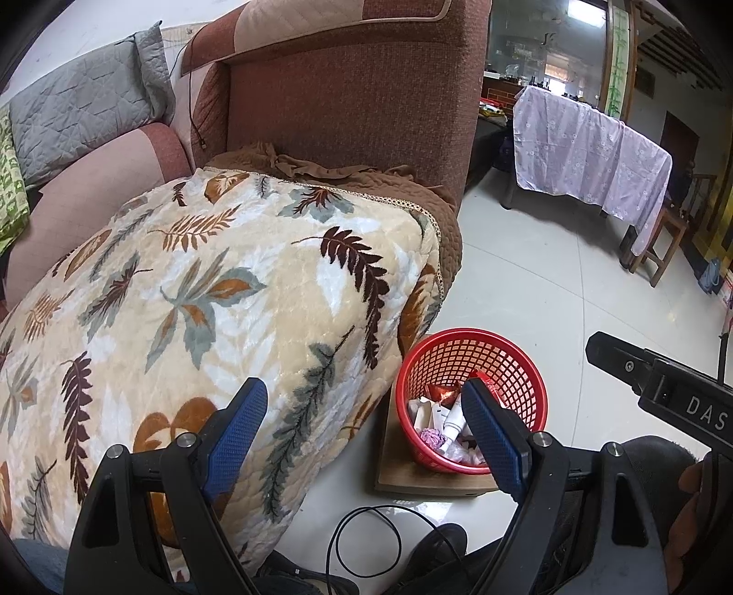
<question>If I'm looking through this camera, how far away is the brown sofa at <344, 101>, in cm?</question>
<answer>Depth: 47.0 cm.</answer>
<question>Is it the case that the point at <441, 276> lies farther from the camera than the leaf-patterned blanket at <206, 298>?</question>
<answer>yes</answer>
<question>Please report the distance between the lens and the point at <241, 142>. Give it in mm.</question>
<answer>Somewhere near 691 mm.</answer>
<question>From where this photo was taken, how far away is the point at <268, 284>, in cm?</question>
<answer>Maybe 28.9 cm.</answer>
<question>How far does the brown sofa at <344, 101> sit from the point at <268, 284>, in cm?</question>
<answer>Just about 44.2 cm.</answer>
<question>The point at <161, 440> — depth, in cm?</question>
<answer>Depth: 17.0 cm.</answer>
